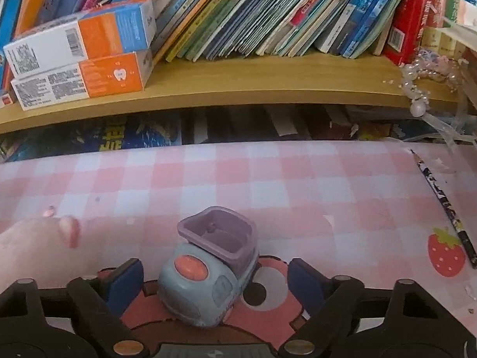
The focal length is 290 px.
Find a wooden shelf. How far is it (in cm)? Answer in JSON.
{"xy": [242, 78], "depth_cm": 25.0}
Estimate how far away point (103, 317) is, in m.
0.067
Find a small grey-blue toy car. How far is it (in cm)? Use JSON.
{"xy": [207, 281], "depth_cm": 12.9}
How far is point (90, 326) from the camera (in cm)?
6.1
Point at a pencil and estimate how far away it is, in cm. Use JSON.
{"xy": [445, 207], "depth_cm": 17.9}
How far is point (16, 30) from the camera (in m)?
0.231
